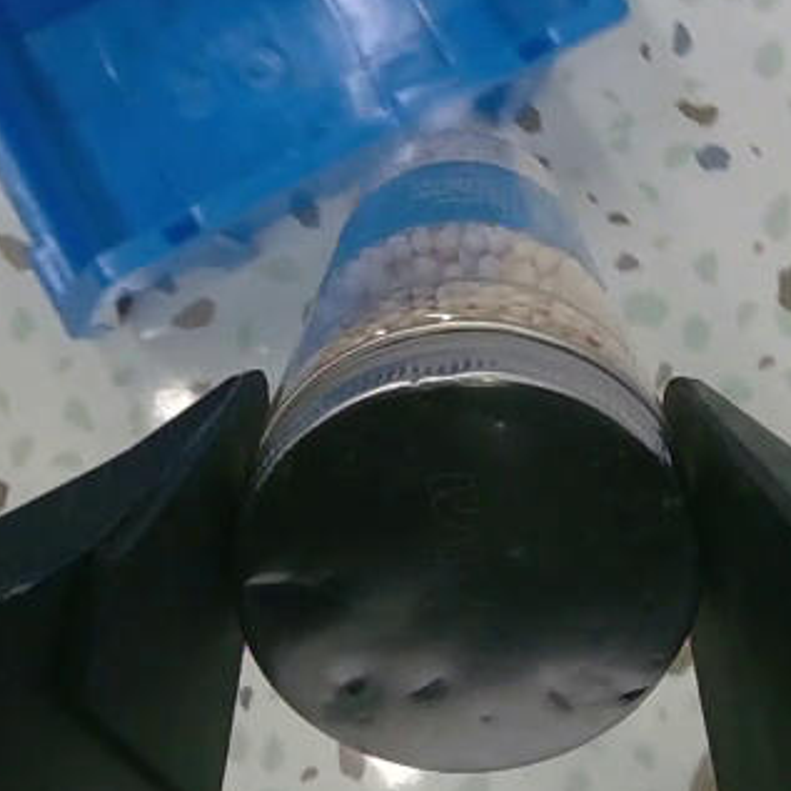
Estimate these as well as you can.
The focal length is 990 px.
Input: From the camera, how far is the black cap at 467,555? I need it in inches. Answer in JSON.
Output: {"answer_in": 4.7}
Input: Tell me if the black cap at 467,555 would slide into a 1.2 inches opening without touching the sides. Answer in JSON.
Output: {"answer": false}
